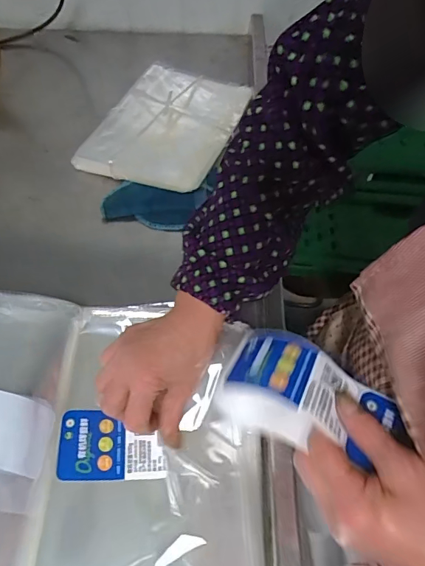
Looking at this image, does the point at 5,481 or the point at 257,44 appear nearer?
the point at 5,481

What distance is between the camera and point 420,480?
26.3 cm

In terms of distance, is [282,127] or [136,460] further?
[136,460]

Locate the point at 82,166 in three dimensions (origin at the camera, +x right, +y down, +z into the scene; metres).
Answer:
(-0.184, -0.164, 0.565)

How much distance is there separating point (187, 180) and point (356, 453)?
380 mm

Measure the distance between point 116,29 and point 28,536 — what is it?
2.700 ft

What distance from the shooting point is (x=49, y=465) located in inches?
13.92

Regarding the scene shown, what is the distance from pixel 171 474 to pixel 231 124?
0.487 meters

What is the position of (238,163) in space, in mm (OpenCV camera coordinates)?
(20, -102, 359)

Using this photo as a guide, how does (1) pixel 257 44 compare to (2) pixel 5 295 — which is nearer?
(2) pixel 5 295

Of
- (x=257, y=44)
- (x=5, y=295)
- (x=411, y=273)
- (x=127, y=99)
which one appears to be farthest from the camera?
(x=257, y=44)

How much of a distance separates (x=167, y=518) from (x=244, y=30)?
809 millimetres

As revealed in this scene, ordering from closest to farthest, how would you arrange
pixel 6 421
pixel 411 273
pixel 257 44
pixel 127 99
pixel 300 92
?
pixel 411 273, pixel 300 92, pixel 6 421, pixel 127 99, pixel 257 44

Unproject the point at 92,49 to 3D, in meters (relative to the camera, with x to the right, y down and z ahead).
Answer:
(-0.225, -0.434, 0.747)

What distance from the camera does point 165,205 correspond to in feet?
1.752

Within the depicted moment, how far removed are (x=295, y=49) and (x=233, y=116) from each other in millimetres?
345

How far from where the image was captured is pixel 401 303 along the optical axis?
26.1cm

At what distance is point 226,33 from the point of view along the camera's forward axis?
783mm

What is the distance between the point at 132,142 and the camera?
1.879 feet

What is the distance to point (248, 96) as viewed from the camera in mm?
670

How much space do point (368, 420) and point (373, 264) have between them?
0.106 metres

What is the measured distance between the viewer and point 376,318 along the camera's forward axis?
287mm

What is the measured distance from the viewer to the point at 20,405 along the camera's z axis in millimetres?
360
